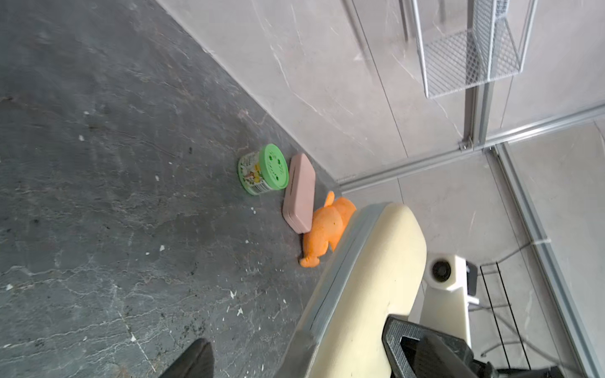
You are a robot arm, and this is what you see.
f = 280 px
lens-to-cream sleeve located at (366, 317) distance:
0.165 meters
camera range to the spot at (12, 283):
0.189 meters
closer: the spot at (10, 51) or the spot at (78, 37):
The spot at (10, 51)
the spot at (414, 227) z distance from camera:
0.207 meters
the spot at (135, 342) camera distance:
0.244 meters
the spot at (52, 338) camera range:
0.199 meters
